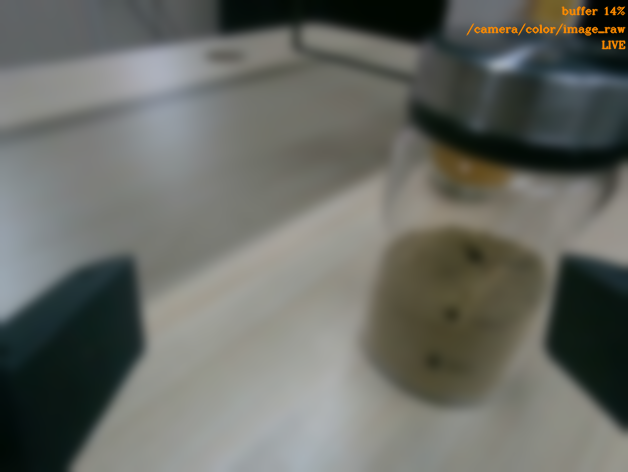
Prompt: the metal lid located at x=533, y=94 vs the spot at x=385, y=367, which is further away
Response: The spot at x=385, y=367 is deeper.

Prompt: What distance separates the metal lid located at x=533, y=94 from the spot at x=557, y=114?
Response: Roughly 0.8 cm in a straight line.

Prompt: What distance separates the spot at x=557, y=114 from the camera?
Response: Depth: 11.1 cm.

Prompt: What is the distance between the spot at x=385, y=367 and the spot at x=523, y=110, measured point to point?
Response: About 11.7 cm apart.

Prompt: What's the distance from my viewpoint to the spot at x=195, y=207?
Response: That's 28.2 cm.

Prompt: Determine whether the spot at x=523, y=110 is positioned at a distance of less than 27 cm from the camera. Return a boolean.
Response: True

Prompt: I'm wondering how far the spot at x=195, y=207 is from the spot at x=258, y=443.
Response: Somewhere around 16.6 cm.

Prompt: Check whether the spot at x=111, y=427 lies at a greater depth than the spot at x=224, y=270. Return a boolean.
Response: False

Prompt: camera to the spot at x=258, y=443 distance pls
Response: Looks like 15.9 cm.

